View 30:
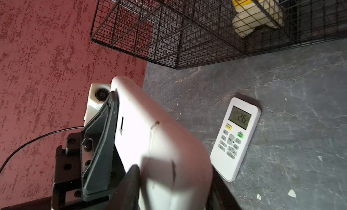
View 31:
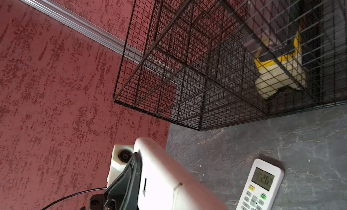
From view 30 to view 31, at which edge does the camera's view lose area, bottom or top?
bottom
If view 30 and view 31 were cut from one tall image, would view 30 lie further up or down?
down
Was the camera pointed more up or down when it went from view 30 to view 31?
up
